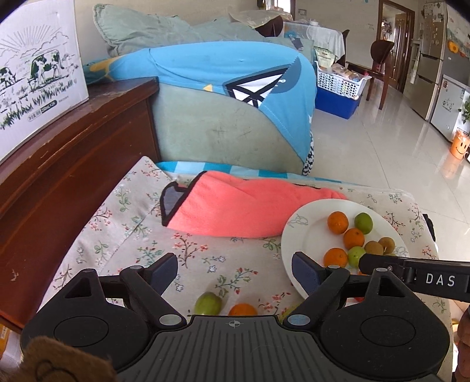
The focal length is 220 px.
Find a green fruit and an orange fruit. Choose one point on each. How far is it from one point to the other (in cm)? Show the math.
Green fruit: at (209, 303), depth ≈ 21.1 cm
Orange fruit: at (338, 223), depth ≈ 28.4 cm
Gap across the image ≈ 18.7 cm
Depth gap = 28.4 - 21.1 = 7.3 cm
Total distance = √(gap across the image² + depth gap²) = √(18.7² + 7.3²) = 20.1 cm
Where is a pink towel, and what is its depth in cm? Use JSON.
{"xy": [222, 204], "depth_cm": 31.6}
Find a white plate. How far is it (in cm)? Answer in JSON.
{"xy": [305, 232], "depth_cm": 29.5}
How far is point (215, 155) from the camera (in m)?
0.451
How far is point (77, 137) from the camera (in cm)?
22.1
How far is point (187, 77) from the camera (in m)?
0.343
